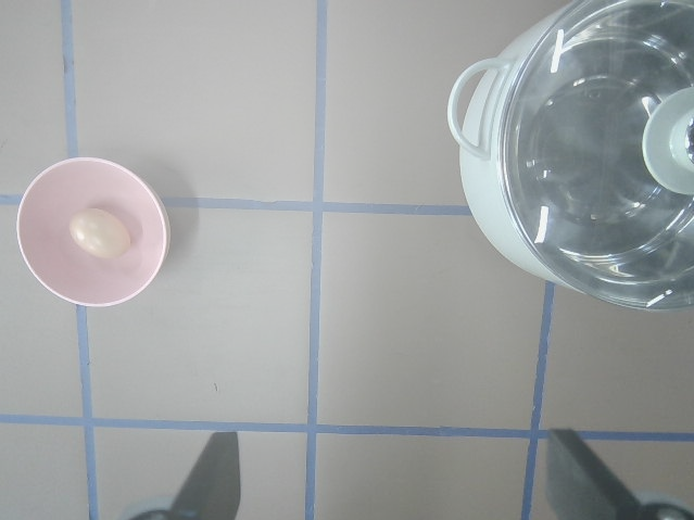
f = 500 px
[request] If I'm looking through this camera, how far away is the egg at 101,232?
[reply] 48 centimeters
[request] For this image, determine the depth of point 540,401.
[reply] 53 centimeters
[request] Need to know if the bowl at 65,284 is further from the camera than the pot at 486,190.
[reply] yes
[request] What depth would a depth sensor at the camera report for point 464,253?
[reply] 51 centimeters
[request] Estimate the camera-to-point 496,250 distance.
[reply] 51 centimeters
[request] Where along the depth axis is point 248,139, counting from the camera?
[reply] 49 centimeters
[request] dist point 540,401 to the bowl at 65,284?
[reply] 49 centimeters
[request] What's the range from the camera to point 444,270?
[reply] 51 centimeters
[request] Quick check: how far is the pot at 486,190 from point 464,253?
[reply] 11 centimeters
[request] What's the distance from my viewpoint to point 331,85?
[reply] 48 centimeters
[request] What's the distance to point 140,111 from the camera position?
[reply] 49 centimeters
